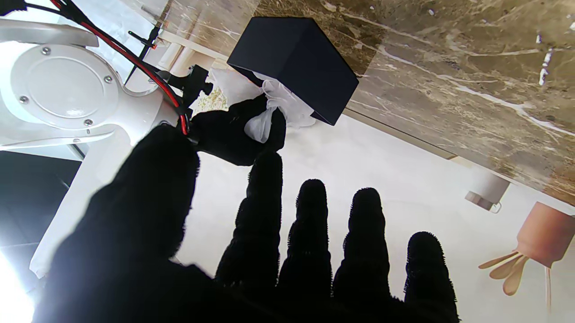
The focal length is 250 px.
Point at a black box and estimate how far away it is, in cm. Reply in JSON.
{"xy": [284, 50], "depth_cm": 27.0}
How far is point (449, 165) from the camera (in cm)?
51.8
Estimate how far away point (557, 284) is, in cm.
40.8
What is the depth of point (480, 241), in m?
0.468
